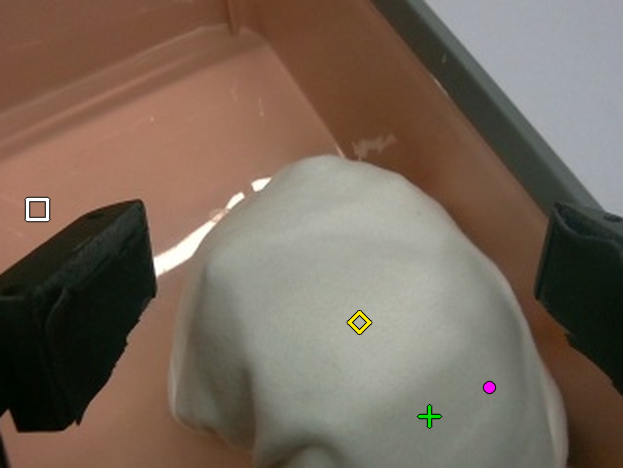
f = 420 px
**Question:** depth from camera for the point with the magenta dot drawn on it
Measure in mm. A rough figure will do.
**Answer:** Approximately 83mm

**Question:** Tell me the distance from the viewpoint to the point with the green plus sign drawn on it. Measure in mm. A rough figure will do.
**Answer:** Approximately 77mm

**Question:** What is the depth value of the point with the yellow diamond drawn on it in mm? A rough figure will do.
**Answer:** Approximately 85mm

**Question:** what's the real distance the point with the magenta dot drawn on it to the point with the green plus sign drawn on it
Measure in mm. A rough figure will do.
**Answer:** Approximately 15mm

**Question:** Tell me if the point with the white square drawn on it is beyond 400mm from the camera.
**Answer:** No

